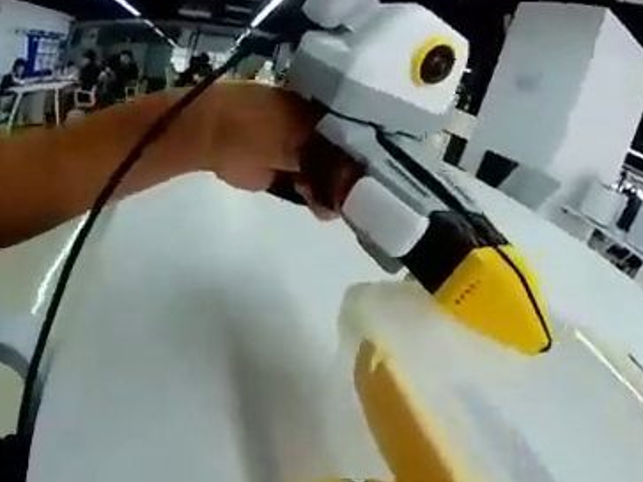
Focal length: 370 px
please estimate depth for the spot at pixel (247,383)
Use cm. 18.8cm
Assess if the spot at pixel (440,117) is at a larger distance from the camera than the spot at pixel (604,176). no
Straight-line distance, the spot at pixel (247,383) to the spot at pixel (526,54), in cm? 365.5cm
